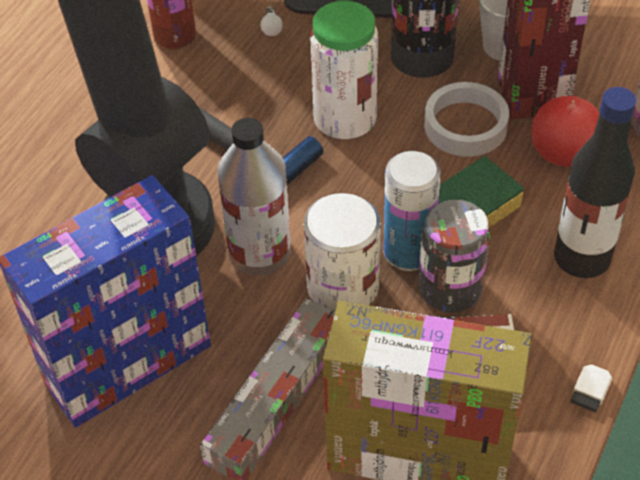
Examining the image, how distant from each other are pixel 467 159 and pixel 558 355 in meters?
0.27

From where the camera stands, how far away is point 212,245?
1.31m

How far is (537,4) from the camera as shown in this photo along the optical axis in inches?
50.32

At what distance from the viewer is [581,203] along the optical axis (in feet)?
3.89

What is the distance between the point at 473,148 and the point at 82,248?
0.50m

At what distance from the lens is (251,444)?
1113 mm

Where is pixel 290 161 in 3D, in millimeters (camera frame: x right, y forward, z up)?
(-32, 1344, 86)

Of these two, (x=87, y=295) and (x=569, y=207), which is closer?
(x=87, y=295)

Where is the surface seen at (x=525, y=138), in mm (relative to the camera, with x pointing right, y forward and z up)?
(233, 1393, 115)

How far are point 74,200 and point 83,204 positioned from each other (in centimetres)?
1.2

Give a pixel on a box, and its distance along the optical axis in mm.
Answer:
[269, 394], 1145 mm

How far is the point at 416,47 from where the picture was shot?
1422mm

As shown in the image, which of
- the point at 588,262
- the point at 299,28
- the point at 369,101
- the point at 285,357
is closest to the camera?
the point at 285,357

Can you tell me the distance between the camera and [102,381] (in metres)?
1.15

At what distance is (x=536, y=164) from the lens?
136.8 cm

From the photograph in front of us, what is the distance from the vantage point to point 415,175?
3.883 feet

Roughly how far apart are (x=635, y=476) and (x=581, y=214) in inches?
38.99

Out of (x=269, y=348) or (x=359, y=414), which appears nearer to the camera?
(x=359, y=414)
